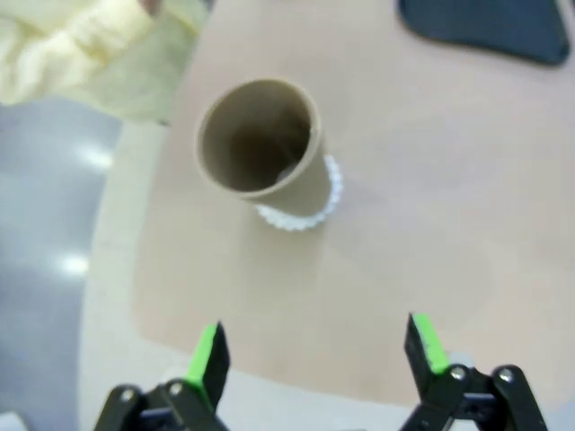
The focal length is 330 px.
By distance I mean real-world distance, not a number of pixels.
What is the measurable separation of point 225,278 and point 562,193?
415 mm

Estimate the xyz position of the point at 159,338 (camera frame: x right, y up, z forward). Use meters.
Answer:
(-0.165, -0.153, 0.384)

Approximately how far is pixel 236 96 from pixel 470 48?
1.047 feet

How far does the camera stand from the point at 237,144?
0.265m

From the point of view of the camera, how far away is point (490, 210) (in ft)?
1.007

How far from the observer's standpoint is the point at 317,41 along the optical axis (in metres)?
0.386

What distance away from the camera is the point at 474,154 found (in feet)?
1.045

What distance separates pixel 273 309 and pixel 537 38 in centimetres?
50.7

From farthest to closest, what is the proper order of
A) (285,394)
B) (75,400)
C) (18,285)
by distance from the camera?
(18,285), (75,400), (285,394)

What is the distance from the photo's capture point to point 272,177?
13.91 inches

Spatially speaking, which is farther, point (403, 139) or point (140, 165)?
point (140, 165)

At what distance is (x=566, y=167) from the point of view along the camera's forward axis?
0.285 meters

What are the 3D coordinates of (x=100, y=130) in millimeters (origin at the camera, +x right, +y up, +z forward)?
(-1099, 532, 1663)

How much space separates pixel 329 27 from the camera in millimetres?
385

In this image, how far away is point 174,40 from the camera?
61.3cm

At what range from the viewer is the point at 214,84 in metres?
0.417

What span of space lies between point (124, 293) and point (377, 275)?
1476 mm

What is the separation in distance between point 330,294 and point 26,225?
230.9 centimetres

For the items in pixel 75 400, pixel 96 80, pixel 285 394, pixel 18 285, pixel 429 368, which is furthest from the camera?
pixel 18 285

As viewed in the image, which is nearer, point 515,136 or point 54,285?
point 515,136

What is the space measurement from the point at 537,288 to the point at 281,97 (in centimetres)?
33.0

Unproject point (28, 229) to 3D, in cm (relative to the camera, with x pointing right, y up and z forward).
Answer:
(-175.8, -5.7, 173.3)

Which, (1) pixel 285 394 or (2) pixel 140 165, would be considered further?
(2) pixel 140 165
